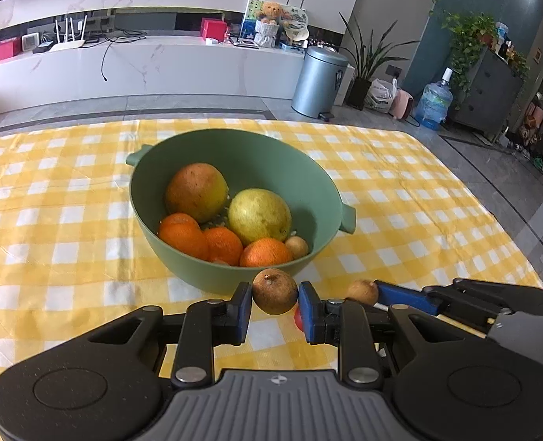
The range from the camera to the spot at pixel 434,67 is 7.0 ft.
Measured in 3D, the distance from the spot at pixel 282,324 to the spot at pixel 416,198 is 1.2 ft.
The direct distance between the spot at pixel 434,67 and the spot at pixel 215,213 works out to 9.2 ft.
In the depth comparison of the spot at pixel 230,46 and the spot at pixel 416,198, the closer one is the spot at pixel 416,198.
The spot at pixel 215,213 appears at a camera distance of 1.0 ft.
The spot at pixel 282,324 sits 0.8 ft from the camera.
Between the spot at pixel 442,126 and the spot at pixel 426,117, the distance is 1.3 ft.
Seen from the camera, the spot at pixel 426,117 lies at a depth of 7.2 ft.
